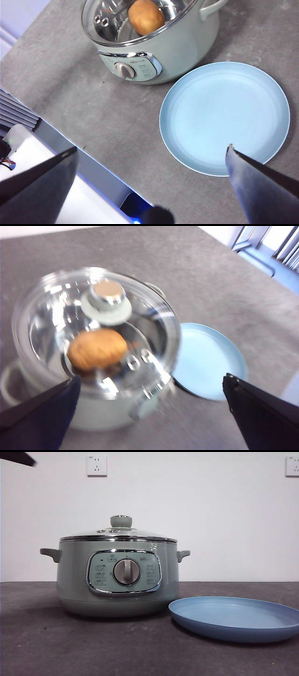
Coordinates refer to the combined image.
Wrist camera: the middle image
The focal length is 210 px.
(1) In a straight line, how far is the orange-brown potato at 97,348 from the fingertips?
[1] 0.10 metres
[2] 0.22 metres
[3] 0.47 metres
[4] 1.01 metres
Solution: [2] 0.22 metres
